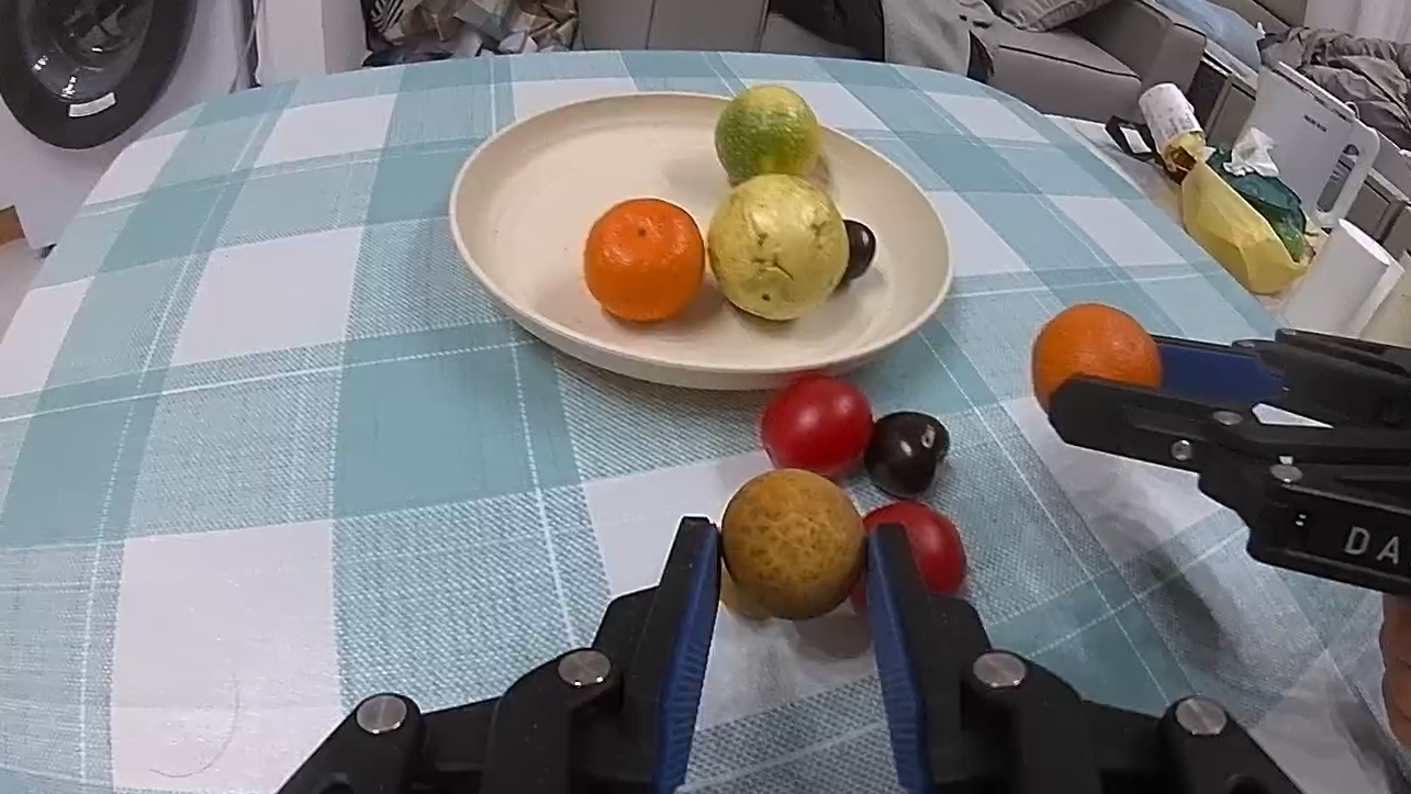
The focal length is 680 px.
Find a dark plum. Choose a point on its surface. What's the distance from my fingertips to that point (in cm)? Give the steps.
Where the fingertips would meet: at (789, 539), depth ≈ 13.1 cm
Dark plum: at (905, 454), depth ≈ 19.0 cm
Ahead = object depth - fingertip depth = 19.0 - 13.1 = 5.9 cm
Right of the fingertips ≈ 3.3 cm
Down from the fingertips ≈ -0.9 cm
Total distance = sqrt(ahead^2 + right^2 + down^2) = sqrt(5.9^2 + 3.3^2 + (-0.9)^2) = 6.8 cm
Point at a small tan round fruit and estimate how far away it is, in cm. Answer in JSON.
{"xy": [793, 545], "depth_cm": 11.6}
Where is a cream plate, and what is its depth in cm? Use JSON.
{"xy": [570, 171], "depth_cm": 28.6}
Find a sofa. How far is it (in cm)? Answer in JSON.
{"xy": [1071, 66], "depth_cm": 121.9}
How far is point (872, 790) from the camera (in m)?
0.135
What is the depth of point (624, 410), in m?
0.205
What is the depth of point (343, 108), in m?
0.313
